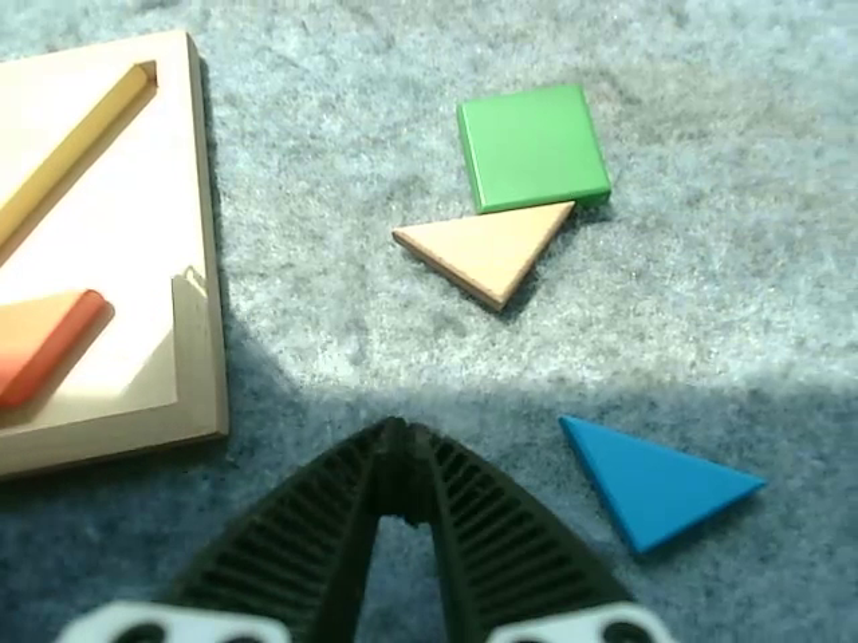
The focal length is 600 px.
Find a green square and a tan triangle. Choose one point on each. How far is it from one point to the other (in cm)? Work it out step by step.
Green square: at (528, 141), depth ≈ 16.3 cm
Tan triangle: at (484, 253), depth ≈ 15.4 cm
Difference across the image ≈ 3.4 cm
Depth difference = 16.3 - 15.4 = 0.9 cm
Total distance = √(difference across the image² + depth difference²) = √(3.4² + 0.9²) = 3.5 cm
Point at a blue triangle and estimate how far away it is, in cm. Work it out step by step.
Position in the image: (660, 489)
Edge pixels: (631, 546), (664, 446)
Apparent size = √((664 - 631)² + (546 - 446)²) = 105 px
Physical size ≈ 2.4 cm
Depth = focal length · physical size / apparent size = 600 · 2.4 / 105 = 13.7 cm
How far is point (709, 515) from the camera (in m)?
0.137
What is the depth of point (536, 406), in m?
0.152
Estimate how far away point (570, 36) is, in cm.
18.4
